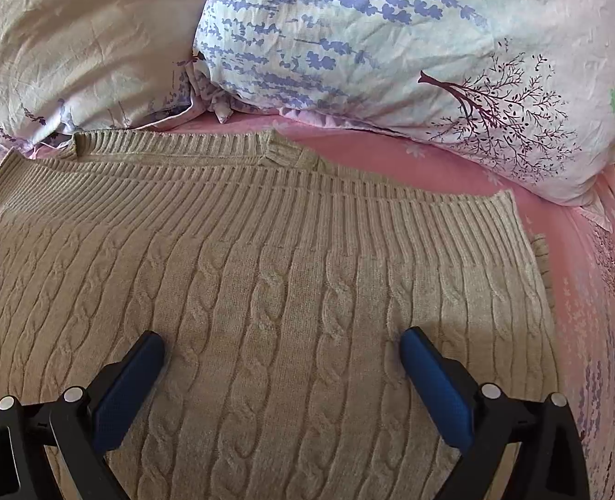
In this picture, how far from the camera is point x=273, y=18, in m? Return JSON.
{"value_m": 0.12}
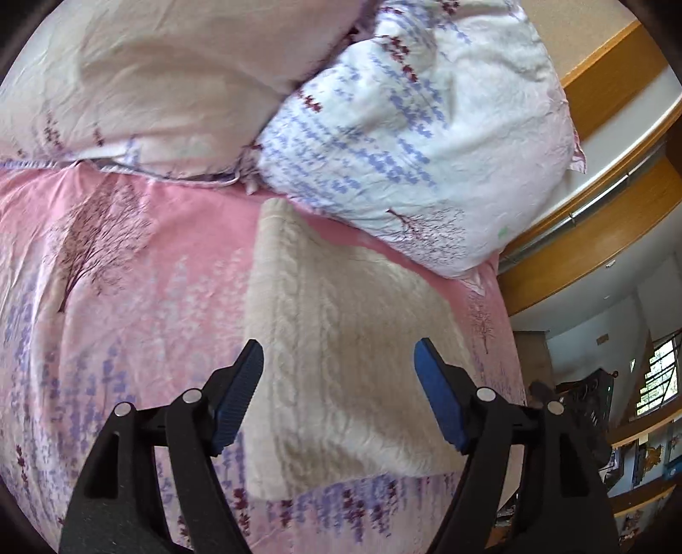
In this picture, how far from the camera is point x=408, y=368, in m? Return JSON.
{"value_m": 0.21}
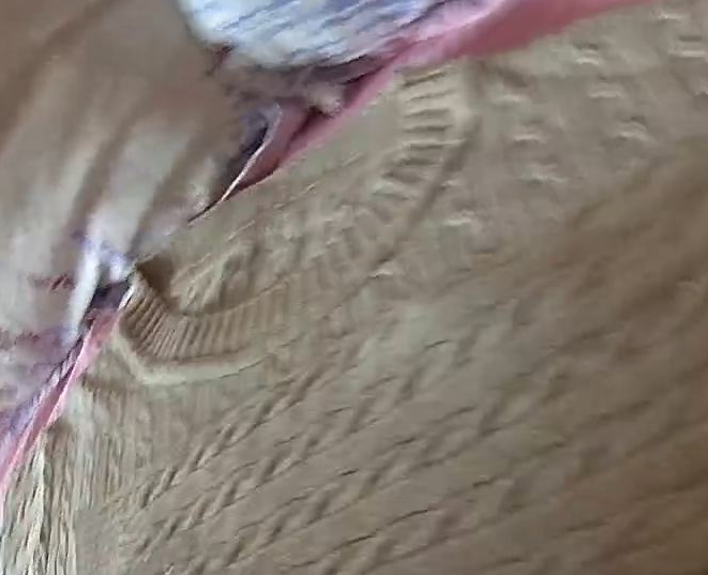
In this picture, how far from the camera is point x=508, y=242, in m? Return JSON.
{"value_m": 0.19}
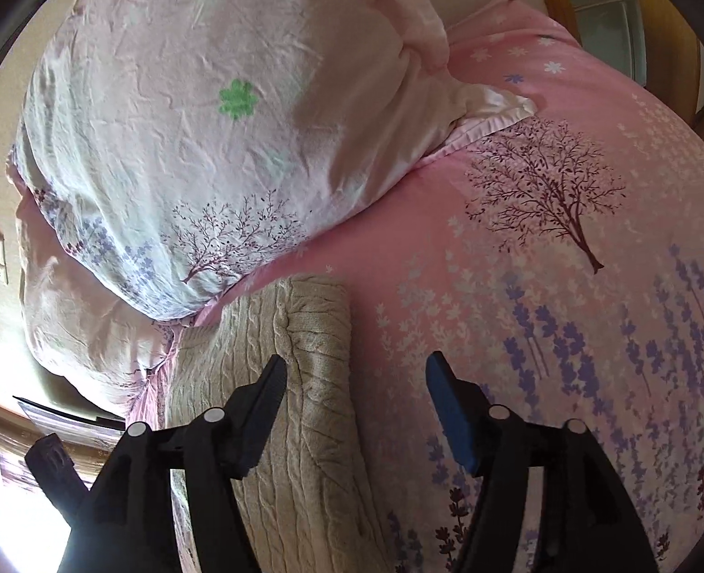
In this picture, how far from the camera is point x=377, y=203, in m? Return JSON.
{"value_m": 0.21}
